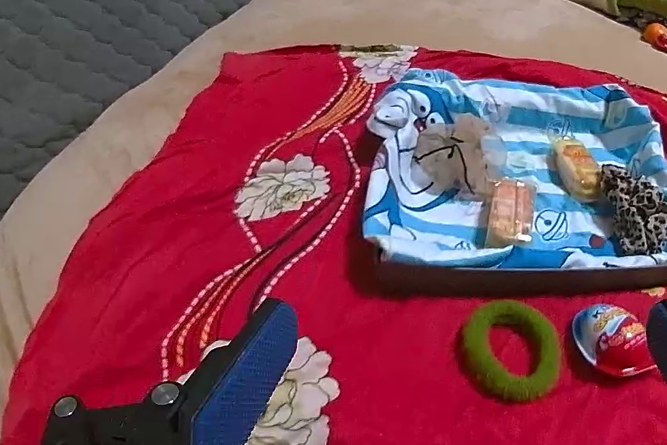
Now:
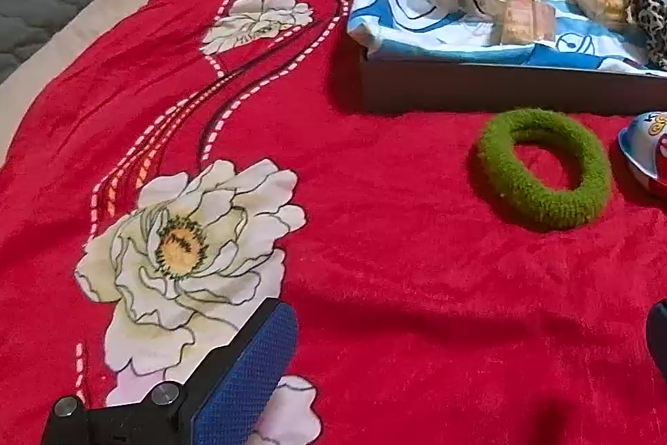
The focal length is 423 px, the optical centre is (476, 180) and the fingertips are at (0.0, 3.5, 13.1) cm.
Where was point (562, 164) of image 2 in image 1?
[525, 349]
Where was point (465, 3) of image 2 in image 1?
[459, 183]
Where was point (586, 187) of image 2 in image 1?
[538, 376]
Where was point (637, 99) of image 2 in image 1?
[595, 283]
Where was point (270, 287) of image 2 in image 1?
[319, 438]
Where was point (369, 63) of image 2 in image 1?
[381, 264]
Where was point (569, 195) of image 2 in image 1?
[525, 381]
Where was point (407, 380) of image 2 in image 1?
out of view
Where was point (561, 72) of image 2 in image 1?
[530, 272]
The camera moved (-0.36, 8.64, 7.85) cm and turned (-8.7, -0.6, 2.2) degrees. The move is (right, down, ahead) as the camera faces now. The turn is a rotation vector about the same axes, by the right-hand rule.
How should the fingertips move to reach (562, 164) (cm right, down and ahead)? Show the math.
Same point in image 1: (525, 349)
Lens distortion: too large to triangulate
Depth ≈ 23.4 cm
Right of the camera = (x − centre x) × depth ÷ focal length = (562 − 476) × 23.4 ÷ 423 = 4.8 cm
Down from the camera = (y − centre y) × depth ÷ focal length = (164 − 180) × 23.4 ÷ 423 = -0.9 cm
Offset = (right, down, depth) − fingertips = (4.8, -0.9, 23.4) − (0.0, 3.5, 13.1) = (4.8, -4.4, 10.3) cm
If I closed now, would that point be between the fingertips? no
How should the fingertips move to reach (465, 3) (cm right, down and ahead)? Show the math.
Same point in image 1: (459, 183)
Lens distortion: too large to triangulate
Depth ≈ 32.0 cm
Right of the camera ≈ -0.8 cm
Down from the camera ≈ -14.3 cm
Offset = (right, down, depth) − fingertips = (-0.8, -14.3, 32.0) − (0.0, 3.5, 13.1) = (-0.8, -17.8, 18.9) cm
If I closed now, would that point be between the fingertips? no
